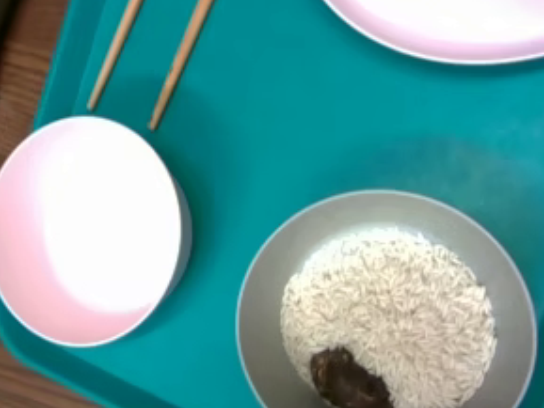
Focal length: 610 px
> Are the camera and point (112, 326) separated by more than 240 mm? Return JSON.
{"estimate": true}
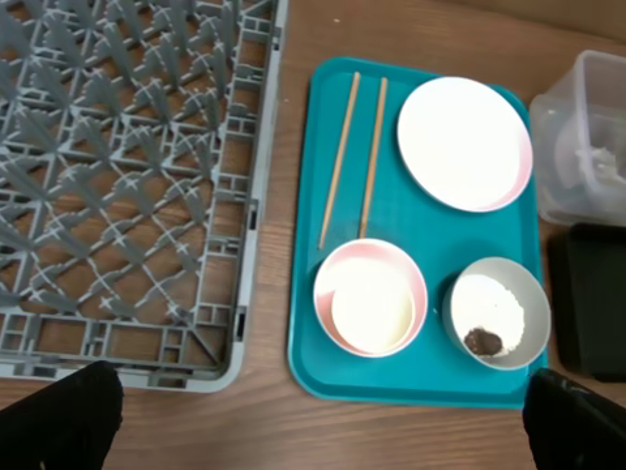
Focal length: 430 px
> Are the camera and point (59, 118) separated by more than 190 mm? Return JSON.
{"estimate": true}
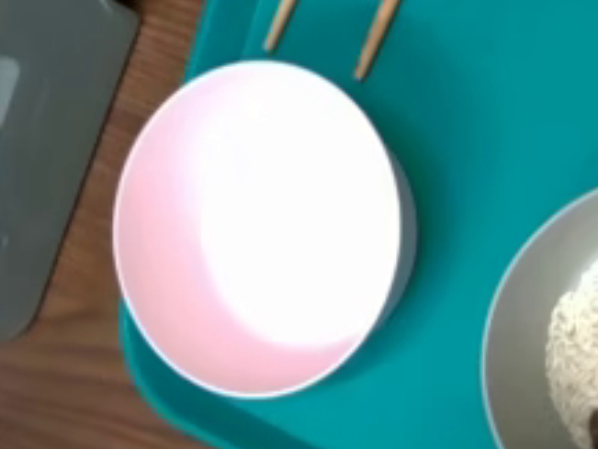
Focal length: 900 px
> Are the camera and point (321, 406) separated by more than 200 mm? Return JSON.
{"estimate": true}
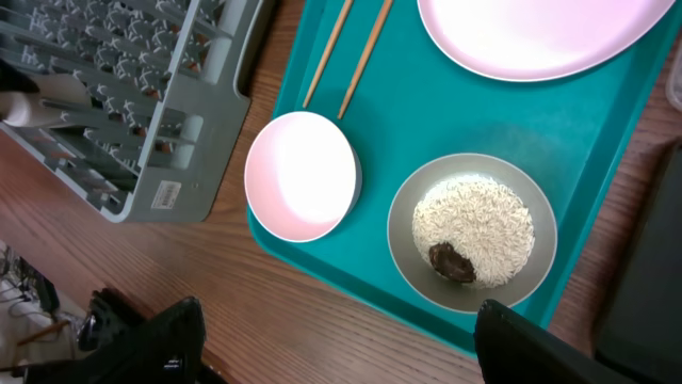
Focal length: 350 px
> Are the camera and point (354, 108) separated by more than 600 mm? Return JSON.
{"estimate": false}
